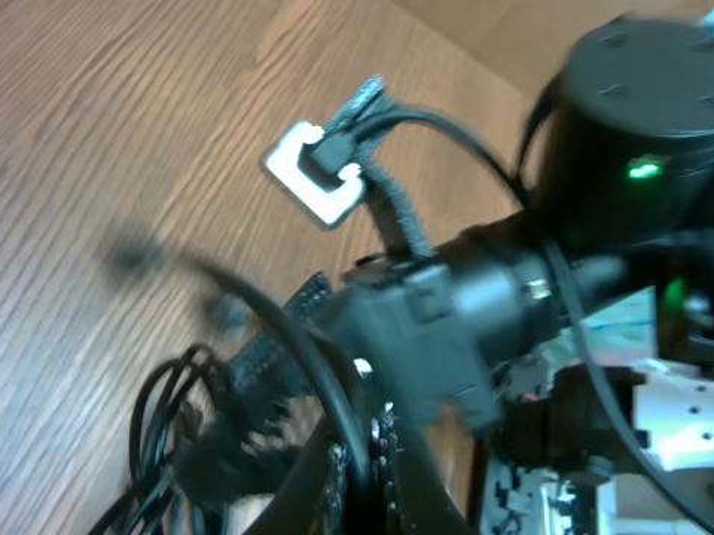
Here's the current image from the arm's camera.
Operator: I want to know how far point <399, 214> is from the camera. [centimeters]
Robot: The distance between the lens and point <399, 214> is 18.7 cm.
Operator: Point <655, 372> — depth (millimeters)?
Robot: Along the camera's viewing axis, point <655, 372> is 364 mm out.
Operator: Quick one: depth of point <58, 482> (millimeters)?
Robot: The z-distance from the camera to point <58, 482> is 333 mm.
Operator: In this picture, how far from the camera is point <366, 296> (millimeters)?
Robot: The z-distance from the camera to point <366, 296> is 146 mm.
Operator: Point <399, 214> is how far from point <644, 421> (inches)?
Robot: The Euclidean distance from point <644, 421> to point <399, 214> measures 11.1 in.
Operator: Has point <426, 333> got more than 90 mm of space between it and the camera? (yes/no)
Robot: yes
